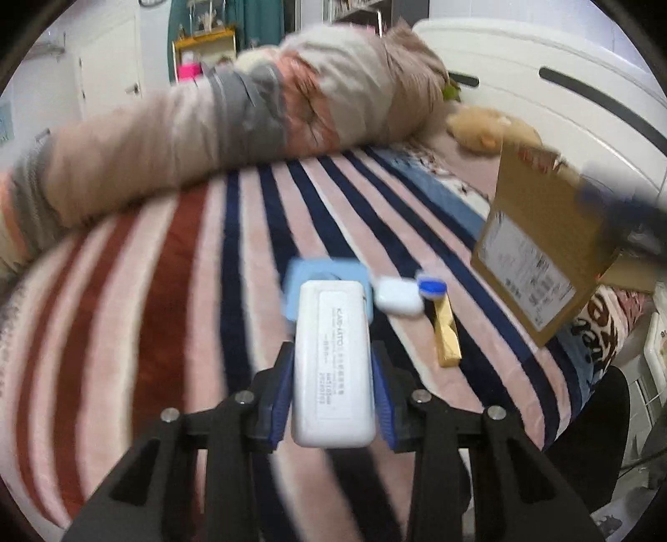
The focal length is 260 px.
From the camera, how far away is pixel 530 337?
0.231 meters

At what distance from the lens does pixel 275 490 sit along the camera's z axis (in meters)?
0.139

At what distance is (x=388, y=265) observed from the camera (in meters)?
0.308

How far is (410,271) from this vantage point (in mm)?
301

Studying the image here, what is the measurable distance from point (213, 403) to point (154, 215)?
0.396 m

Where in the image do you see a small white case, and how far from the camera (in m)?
(397, 297), 0.255 m

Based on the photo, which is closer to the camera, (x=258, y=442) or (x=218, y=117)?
(x=258, y=442)

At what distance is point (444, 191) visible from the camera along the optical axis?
463mm

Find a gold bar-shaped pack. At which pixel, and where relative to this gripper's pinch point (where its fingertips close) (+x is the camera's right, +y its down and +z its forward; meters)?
[447, 335], offset (0.109, 0.016, 0.093)

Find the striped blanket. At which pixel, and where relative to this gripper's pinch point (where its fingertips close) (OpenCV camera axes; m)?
(166, 292), offset (-0.205, -0.023, 0.137)

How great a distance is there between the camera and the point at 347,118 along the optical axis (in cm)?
48.8

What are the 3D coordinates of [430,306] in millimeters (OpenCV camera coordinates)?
(106, 26, 265)

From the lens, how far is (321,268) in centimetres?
26.2

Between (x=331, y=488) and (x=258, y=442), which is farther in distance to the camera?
(x=331, y=488)

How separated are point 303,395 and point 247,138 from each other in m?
0.514

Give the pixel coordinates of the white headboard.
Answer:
(542, 84)

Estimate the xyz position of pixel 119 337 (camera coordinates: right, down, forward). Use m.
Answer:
(-0.248, 0.064, 0.214)

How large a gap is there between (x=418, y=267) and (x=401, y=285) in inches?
2.21

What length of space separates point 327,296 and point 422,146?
26.76 inches

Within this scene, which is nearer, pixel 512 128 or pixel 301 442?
pixel 301 442

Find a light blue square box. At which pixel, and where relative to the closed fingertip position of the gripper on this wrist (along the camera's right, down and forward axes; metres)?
(321, 271), offset (-0.012, -0.045, 0.128)

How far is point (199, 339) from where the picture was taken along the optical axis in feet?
0.743

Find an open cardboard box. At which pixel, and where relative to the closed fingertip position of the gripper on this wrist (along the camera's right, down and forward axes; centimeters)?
[537, 249], offset (21.0, -6.8, 6.8)
